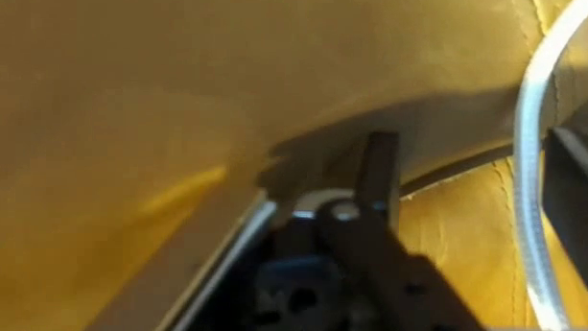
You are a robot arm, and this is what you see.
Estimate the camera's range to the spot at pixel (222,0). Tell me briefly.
Close to 15.0 cm.

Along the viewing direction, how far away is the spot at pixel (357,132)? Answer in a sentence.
It's roughly 17.3 cm from the lens.

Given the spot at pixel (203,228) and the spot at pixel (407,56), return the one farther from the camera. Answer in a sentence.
The spot at pixel (407,56) is the farther one.

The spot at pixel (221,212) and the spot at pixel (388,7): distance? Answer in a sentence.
I get 7.6 cm.

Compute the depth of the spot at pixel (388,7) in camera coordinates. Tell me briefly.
Depth: 17.5 cm.

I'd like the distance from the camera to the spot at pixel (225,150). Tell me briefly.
Roughly 15.4 cm from the viewpoint.

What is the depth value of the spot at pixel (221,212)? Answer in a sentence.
It's about 13.0 cm away.

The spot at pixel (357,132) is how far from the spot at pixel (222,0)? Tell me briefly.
Roughly 4.7 cm in a straight line.

